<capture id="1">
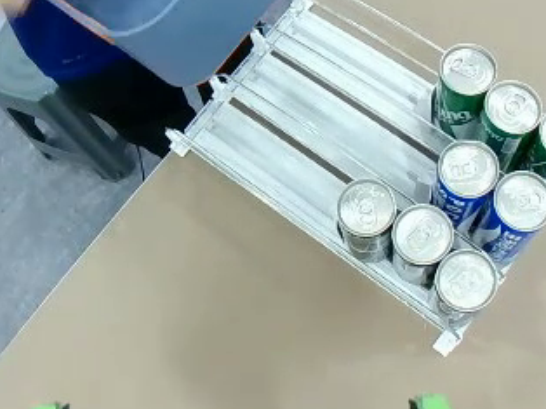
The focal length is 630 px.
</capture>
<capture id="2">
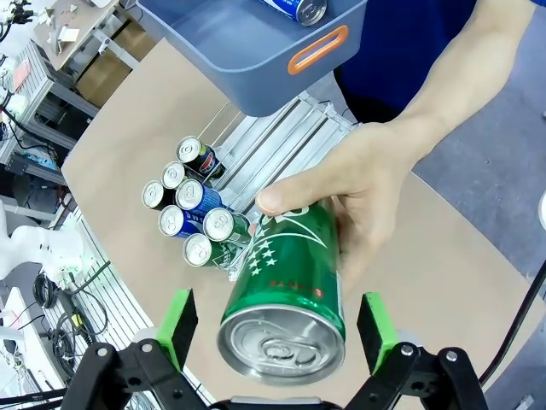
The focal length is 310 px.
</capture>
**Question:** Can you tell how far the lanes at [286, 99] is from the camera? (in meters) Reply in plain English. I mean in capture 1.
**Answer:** Roughly 0.698 m from the viewpoint.

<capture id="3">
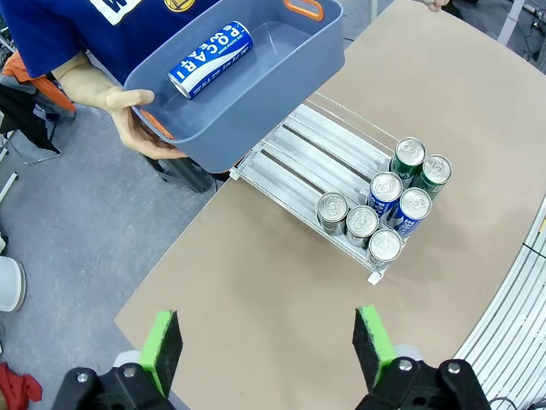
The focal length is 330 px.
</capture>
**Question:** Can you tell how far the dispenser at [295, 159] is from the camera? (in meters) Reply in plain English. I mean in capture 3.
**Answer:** Close to 0.689 m.

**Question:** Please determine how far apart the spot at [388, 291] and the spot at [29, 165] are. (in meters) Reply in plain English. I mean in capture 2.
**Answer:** Somewhere around 2.044 m.

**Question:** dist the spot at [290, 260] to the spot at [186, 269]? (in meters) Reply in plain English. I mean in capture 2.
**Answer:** About 0.519 m apart.

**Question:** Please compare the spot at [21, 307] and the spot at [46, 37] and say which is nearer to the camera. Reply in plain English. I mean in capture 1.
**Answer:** The nearer one is the spot at [46, 37].

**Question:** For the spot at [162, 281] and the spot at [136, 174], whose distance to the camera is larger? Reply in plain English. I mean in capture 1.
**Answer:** The spot at [136, 174] is further away.

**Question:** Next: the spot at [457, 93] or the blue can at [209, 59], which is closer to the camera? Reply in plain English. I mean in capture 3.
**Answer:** Going with the blue can at [209, 59].

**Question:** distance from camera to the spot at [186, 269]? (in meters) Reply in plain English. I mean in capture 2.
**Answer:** Roughly 0.630 m from the viewpoint.

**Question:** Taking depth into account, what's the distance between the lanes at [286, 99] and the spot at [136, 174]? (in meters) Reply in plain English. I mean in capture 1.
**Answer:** I get 1.059 m.

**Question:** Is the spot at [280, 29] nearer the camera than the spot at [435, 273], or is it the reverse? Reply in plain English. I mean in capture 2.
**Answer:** The closer one is the spot at [280, 29].

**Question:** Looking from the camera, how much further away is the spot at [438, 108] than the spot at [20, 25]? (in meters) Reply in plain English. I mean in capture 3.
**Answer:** By about 0.294 m.

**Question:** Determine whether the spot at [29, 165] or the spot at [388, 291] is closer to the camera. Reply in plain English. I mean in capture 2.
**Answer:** Should be the spot at [388, 291].

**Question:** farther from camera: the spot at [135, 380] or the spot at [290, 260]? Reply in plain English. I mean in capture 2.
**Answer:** The spot at [290, 260], I'd say.

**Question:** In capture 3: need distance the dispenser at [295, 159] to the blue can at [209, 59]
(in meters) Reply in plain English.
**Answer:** Somewhere around 0.306 m.

